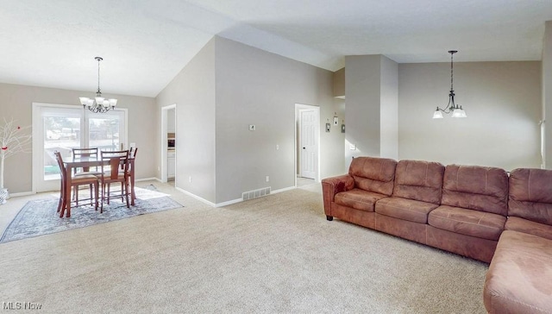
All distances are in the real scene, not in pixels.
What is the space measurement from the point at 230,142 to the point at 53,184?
15.6ft

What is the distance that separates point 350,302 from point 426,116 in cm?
522

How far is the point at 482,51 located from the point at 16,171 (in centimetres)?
984

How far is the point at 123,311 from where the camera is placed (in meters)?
2.01

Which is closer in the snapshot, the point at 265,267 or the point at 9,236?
the point at 265,267

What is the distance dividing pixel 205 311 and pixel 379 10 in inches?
154

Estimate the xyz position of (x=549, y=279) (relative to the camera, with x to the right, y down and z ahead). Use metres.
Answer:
(1.69, 0.75, 1.59)

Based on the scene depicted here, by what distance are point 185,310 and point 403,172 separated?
3264 mm

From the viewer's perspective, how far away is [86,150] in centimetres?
597

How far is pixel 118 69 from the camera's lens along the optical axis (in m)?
5.63

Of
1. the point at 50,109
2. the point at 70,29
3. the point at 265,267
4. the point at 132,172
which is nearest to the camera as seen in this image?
the point at 265,267

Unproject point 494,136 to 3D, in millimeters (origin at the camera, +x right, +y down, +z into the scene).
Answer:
(4496, -417, 5316)

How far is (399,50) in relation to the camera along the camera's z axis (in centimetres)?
505

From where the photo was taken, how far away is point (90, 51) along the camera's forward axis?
15.8ft

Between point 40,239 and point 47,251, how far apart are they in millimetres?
512

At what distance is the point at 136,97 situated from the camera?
7.41 meters

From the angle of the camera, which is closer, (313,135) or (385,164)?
(385,164)

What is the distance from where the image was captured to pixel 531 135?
16.4 feet

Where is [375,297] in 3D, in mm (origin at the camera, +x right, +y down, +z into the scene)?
(839, 1180, 2178)

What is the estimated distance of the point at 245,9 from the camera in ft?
12.4

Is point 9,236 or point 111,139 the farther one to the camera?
point 111,139

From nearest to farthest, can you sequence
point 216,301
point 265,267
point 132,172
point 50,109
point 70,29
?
point 216,301 < point 265,267 < point 70,29 < point 132,172 < point 50,109

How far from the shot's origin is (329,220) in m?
4.06
